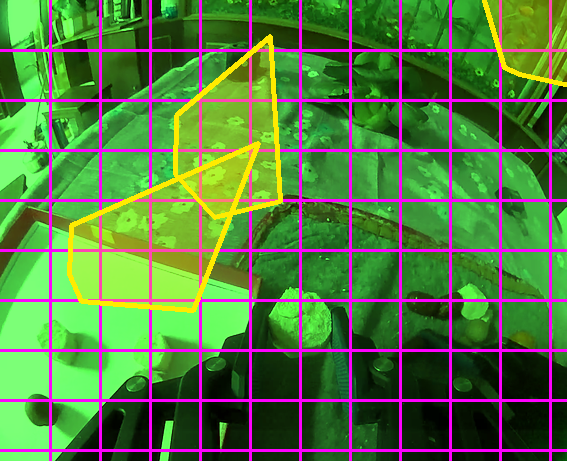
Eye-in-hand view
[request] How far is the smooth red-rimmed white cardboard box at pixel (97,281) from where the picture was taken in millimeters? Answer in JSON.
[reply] {"estimate_mm": 172}
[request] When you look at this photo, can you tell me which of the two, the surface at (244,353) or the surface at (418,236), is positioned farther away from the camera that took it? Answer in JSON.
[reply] {"estimate": "surface at (418,236)"}
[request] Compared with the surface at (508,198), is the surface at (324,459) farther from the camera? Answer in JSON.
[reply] {"estimate": false}
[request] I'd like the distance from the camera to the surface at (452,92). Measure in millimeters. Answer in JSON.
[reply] {"estimate_mm": 962}
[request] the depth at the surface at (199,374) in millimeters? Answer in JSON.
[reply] {"estimate_mm": 71}
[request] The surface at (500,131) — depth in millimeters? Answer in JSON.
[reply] {"estimate_mm": 994}
